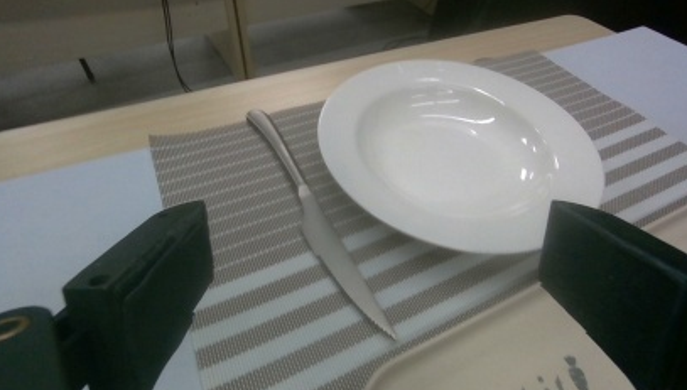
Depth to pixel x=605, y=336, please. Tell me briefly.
Roughly 75 millimeters from the viewpoint.
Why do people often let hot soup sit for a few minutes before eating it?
So it cools down enough not to burn their mouth.
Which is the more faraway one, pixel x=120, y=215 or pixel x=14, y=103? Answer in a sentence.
I think pixel x=14, y=103.
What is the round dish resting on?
A striped placemat
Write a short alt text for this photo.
A white plate and a knife on a striped placemat, seen between two dark gripper fingers.
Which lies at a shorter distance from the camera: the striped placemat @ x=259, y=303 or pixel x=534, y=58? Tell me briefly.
Going with the striped placemat @ x=259, y=303.
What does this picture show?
A robot gripper's view of a table with a shiny white plate, a metal knife and part of a cream tray-like item on and around a striped mat.
